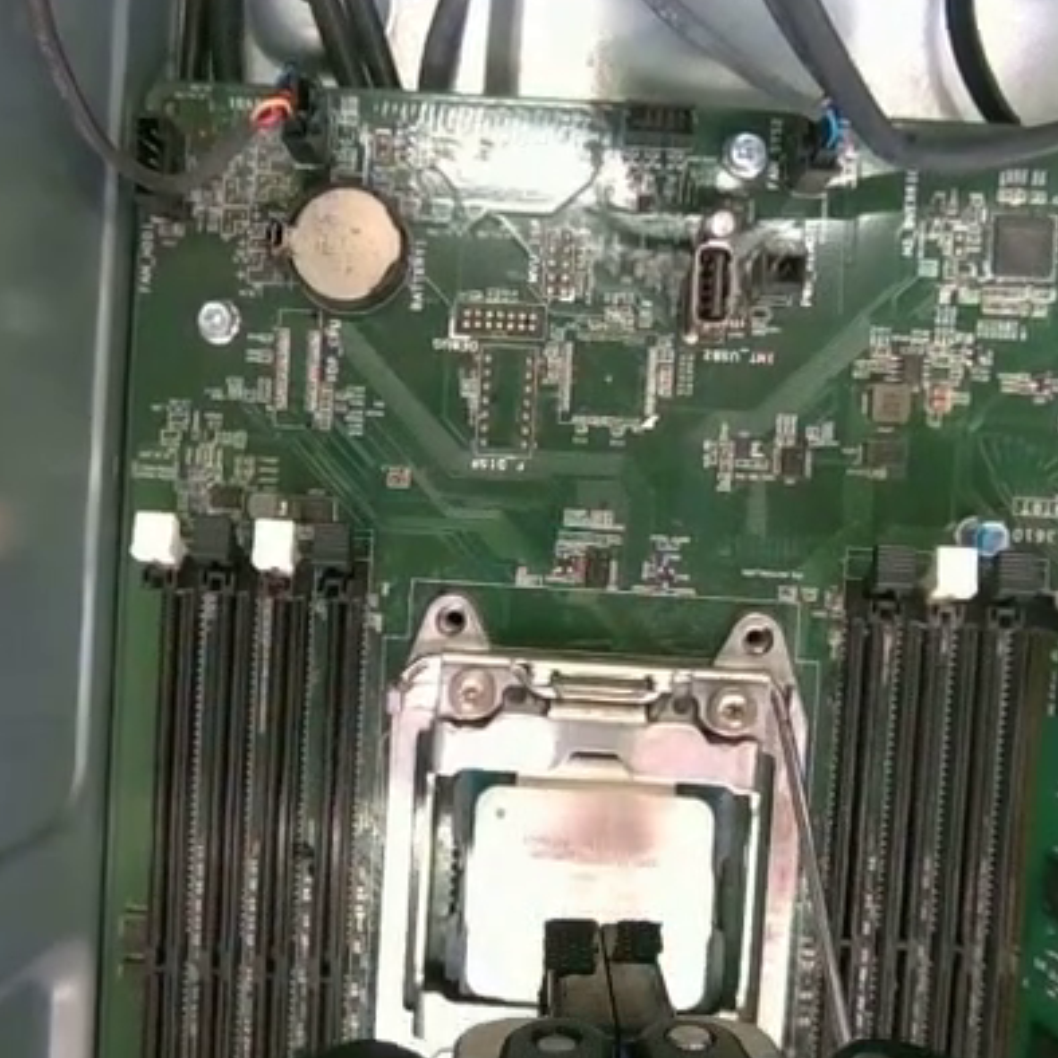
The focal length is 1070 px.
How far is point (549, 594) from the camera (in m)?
0.196
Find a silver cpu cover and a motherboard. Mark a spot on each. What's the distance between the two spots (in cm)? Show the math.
Silver cpu cover: pixel (597, 788), depth ≈ 18.9 cm
Motherboard: pixel (610, 471), depth ≈ 19.5 cm
Difference across the image ≈ 5.7 cm
Depth difference = 19.5 - 18.9 = 0.6 cm
Straight-line distance = √(difference across the image² + depth difference²) = √(5.7² + 0.6²) = 5.7 cm
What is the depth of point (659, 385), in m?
0.194
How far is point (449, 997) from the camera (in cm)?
19.1
